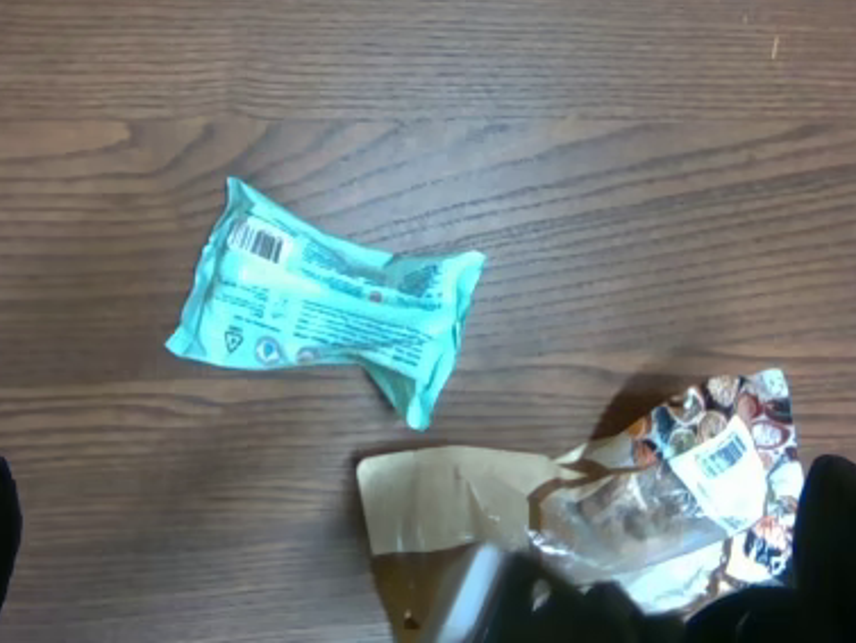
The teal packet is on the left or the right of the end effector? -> Confirmed: left.
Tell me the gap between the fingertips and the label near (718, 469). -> Estimated at 268 mm.
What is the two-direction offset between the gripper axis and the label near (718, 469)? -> It's 138 mm right and 156 mm down in the gripper's frame.
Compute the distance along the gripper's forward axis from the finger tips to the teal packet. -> Estimated 211 mm.
